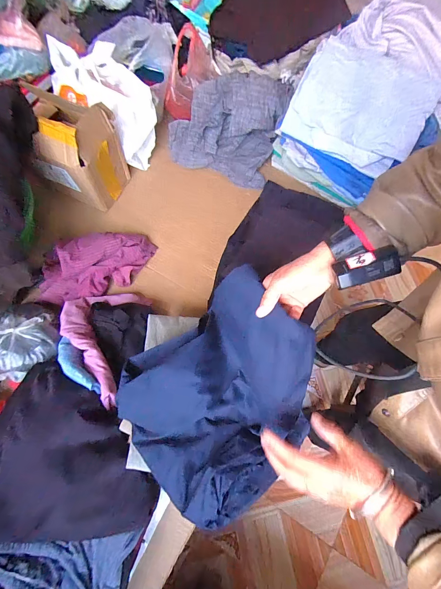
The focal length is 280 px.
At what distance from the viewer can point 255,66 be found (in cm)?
76.9

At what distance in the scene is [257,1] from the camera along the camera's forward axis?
2.767 ft

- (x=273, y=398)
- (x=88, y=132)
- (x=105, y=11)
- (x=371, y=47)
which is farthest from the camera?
(x=105, y=11)

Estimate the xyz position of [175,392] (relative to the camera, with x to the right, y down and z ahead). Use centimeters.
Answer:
(-6.9, 15.1, 43.0)

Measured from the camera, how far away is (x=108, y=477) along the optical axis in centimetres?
46.8

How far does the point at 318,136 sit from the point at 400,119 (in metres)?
0.182

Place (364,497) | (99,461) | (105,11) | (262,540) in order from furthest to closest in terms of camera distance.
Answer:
(262,540) → (105,11) → (99,461) → (364,497)

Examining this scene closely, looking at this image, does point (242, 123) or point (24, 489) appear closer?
point (24, 489)

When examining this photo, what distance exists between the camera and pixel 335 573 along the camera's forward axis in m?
0.967

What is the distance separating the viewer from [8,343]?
1.732 feet

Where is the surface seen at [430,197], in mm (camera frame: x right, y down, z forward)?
(223, -103, 298)

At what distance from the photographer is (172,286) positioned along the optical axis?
0.708 m

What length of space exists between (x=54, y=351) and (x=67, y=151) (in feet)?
1.379

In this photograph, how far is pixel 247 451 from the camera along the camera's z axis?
17.13 inches

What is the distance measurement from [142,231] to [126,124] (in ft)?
0.906

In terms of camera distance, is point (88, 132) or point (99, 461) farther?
point (88, 132)

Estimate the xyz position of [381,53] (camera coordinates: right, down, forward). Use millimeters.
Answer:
(398, -597, 692)

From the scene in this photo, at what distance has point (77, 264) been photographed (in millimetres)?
635

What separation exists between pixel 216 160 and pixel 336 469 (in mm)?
800

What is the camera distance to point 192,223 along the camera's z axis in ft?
2.553

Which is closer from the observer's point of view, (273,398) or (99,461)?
(273,398)

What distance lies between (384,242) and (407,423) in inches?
9.49

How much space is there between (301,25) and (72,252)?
3.446ft
